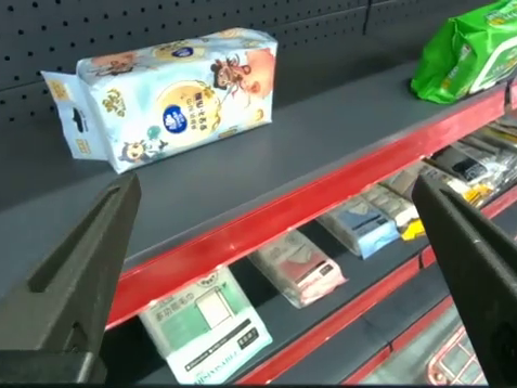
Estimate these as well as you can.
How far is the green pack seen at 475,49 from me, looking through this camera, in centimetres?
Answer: 45.0 centimetres.
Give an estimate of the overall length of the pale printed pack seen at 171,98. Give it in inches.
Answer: 10.2 inches.
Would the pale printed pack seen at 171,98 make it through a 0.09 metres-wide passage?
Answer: Nope.
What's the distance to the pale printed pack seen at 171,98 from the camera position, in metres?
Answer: 0.384 metres.
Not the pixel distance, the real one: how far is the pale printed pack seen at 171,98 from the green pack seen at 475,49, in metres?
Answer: 0.385 metres.
